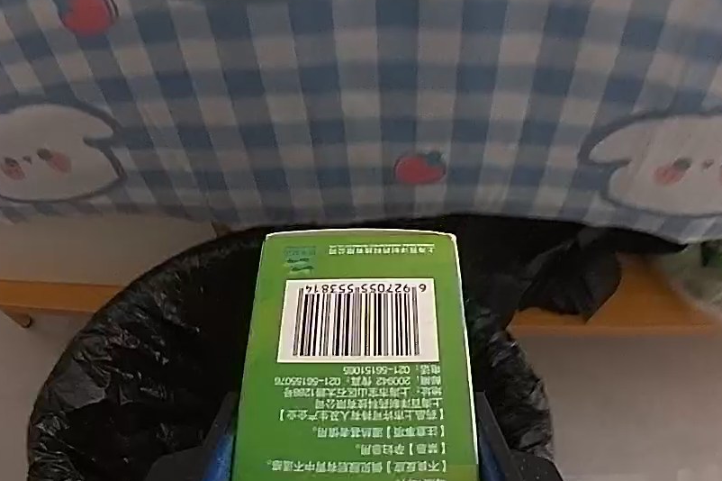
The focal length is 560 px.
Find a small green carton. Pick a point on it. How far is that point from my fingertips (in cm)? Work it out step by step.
Where the fingertips would meet: pixel (365, 425), depth ≈ 12.9 cm
Small green carton: pixel (354, 467), depth ≈ 9.8 cm
Forward = object depth - fingertip depth = 9.8 - 12.9 = -3.1 cm
Right of the fingertips ≈ -0.2 cm
Down from the fingertips ≈ 0.0 cm
Straight-line distance = √(forward² + right² + down²) = √((-3.1)² + (-0.2)² + 0.0²) = 3.1 cm
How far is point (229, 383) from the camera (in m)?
0.389
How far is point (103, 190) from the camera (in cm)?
27.3
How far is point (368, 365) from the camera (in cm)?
11.1
